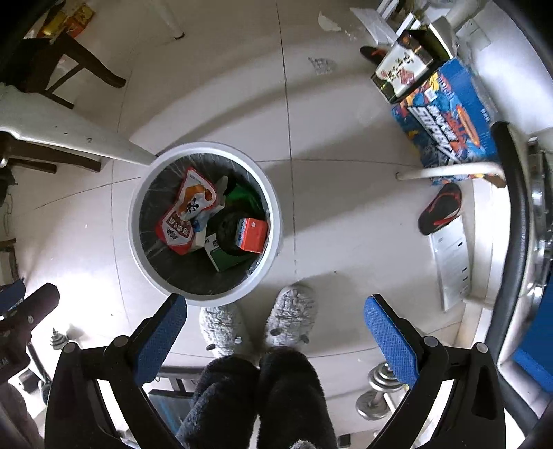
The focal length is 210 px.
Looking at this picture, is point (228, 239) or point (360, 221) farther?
point (360, 221)

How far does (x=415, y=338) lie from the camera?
2.68 inches

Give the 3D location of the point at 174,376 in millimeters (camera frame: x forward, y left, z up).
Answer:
(574, 359, -505)

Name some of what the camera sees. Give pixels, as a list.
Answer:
- blue box (446, 117)

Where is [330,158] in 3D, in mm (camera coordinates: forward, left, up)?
(544, -154, 210)

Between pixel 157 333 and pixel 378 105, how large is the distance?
0.745 metres

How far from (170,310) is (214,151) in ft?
0.835

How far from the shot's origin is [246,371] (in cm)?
42.7

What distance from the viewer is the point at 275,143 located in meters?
0.541

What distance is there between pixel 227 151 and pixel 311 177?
0.318 meters

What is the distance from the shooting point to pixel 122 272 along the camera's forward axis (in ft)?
1.895

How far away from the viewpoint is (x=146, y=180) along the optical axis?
0.288 metres

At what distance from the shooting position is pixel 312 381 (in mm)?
374

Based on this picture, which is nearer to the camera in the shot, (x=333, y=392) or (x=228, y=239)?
(x=228, y=239)

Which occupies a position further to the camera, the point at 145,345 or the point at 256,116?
the point at 256,116

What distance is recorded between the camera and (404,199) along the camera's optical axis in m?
0.550

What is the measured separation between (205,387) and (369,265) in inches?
21.03

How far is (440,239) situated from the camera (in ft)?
1.784
